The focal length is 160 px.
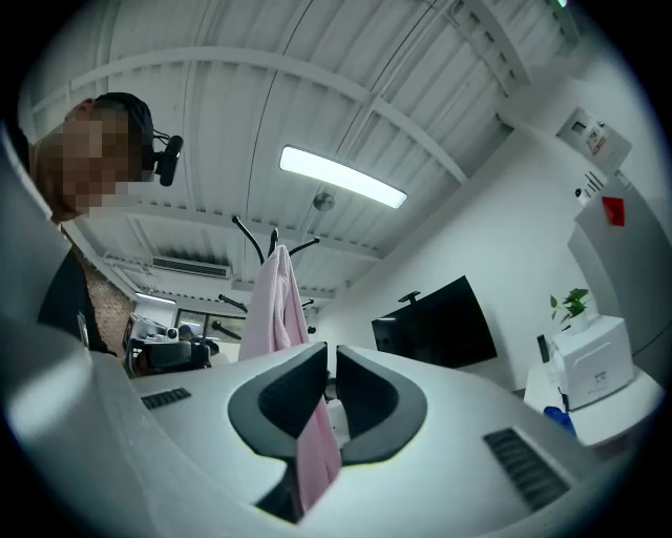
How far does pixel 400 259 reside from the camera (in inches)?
89.23

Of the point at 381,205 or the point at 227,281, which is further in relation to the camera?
the point at 227,281

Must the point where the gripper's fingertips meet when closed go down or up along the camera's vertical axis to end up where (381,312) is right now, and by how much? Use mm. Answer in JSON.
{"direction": "down", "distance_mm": 702}

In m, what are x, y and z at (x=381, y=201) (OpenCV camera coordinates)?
(0.465, -0.599, 1.356)

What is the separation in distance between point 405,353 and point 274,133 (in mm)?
2437

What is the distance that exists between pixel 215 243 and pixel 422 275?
2.995 m

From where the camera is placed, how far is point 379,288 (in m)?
2.580

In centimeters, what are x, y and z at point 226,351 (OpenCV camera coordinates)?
(-286.0, 233.2, 353.0)

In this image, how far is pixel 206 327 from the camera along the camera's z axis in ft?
11.351

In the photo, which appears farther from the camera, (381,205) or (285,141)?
(381,205)

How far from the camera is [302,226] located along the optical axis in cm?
207.9

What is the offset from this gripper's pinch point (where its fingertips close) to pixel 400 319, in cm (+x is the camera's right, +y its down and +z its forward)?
(75.7, 53.0, 146.9)

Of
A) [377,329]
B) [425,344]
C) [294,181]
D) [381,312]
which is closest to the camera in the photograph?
[425,344]

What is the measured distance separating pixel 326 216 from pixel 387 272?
4.349 ft

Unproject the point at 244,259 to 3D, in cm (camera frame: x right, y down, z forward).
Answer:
(-148.7, -12.2, 249.8)

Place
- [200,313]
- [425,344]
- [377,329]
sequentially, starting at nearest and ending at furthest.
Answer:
1. [425,344]
2. [377,329]
3. [200,313]

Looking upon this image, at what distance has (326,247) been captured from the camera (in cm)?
220.7

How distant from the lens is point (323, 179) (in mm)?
1135

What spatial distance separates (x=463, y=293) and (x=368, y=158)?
60.05 inches

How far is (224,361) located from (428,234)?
10.969 ft

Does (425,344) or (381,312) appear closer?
(425,344)

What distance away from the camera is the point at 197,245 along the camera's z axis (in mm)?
2059

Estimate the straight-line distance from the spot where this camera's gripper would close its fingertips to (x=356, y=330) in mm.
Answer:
3099

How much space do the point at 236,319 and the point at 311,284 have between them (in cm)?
262.0

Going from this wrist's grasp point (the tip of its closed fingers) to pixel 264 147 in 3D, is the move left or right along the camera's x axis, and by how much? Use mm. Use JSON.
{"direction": "left", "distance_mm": 610}

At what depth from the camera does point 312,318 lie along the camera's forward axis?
15.155ft

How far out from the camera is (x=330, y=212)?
1.928 m
